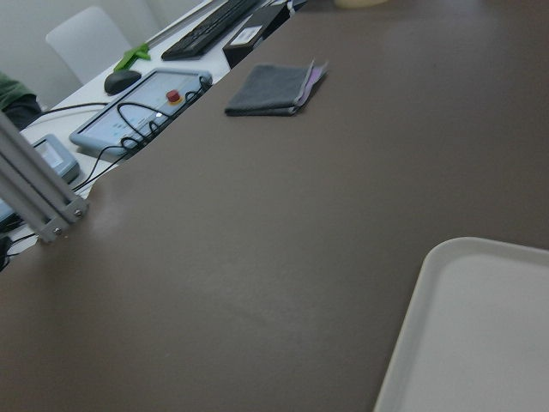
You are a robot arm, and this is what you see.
> What's the range from the camera to the point at column 94, row 389, in m? Return JSON.
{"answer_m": 0.330}
> What's the range from the camera to the point at column 446, row 240, in m? Return JSON.
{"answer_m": 0.329}
> What's the range from the camera to the point at column 512, row 161, in m? Return JSON.
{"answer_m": 0.367}
> What's the range from the camera to the point at column 184, row 74, in m? Return JSON.
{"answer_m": 0.910}
> What's the range from the camera to the point at column 85, row 222, in m? Return JSON.
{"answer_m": 0.498}
> What's the range from the camera to the point at column 440, row 109, in m? Return JSON.
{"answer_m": 0.450}
> What's the depth of the point at column 289, row 137 in this frame, in m? Return JSON.
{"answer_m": 0.499}
> Roughly how far is the point at column 512, row 161 from the point at column 446, row 240 in the actual scene, in m? Return JSON.
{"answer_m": 0.111}
